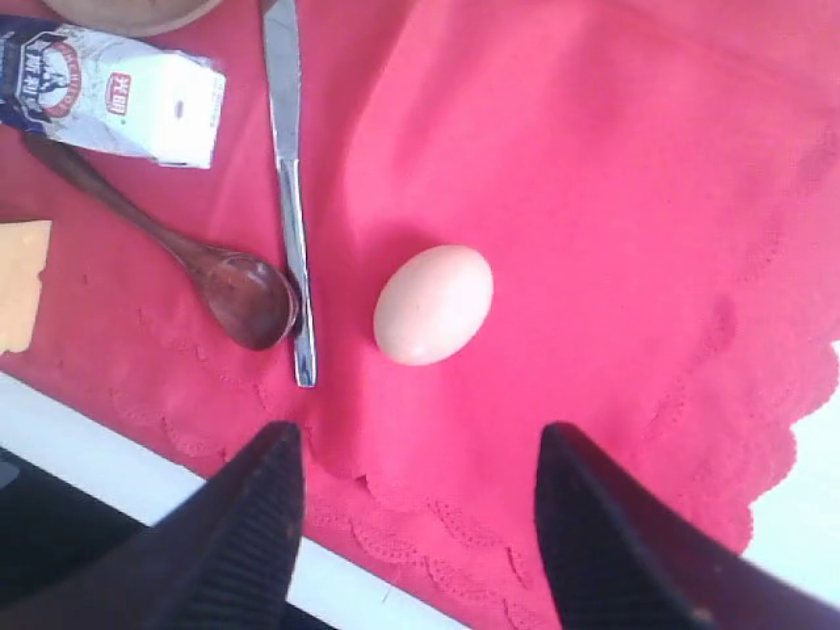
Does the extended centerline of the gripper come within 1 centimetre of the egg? No
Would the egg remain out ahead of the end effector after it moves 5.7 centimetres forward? Yes
